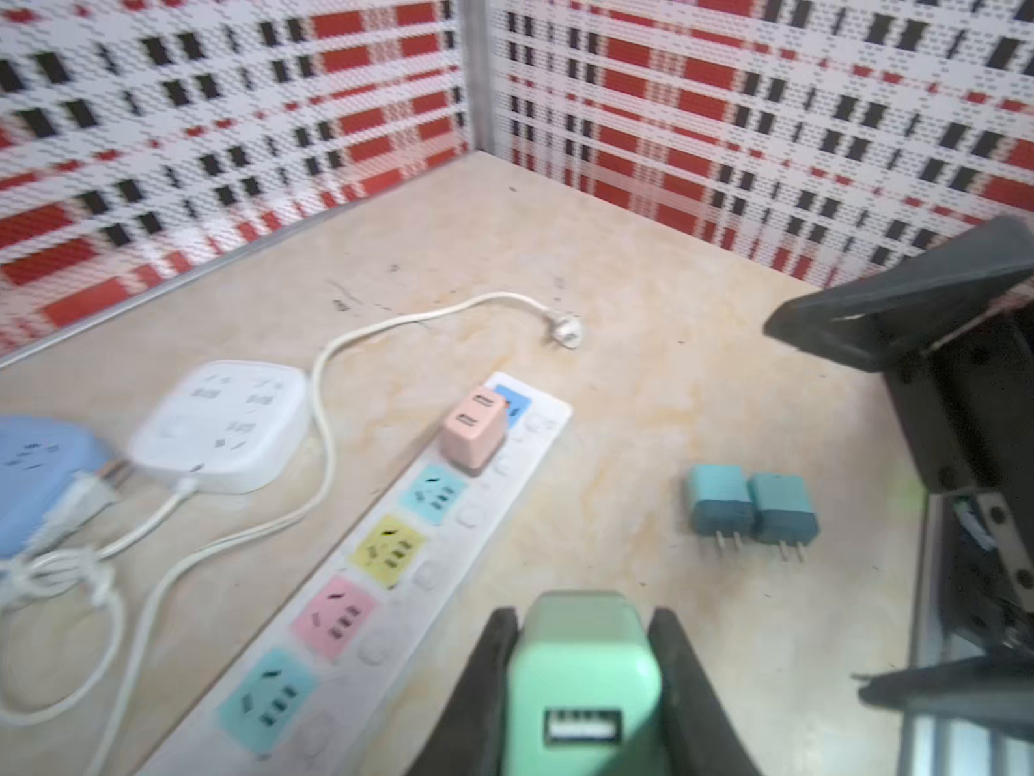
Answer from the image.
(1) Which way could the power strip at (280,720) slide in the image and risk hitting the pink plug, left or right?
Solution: right
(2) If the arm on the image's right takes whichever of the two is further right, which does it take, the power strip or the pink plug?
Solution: the pink plug
